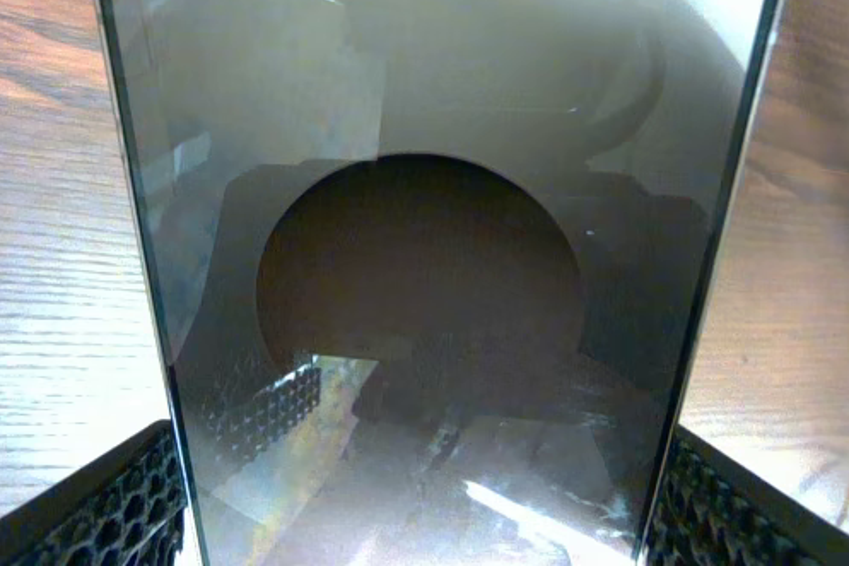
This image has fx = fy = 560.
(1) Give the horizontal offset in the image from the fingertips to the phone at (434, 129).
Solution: Right by 3 mm
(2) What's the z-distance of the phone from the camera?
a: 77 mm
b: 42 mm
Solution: a
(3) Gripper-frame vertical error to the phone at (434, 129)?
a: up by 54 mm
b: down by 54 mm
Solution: a
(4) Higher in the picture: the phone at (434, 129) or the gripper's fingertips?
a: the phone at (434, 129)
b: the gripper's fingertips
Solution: a
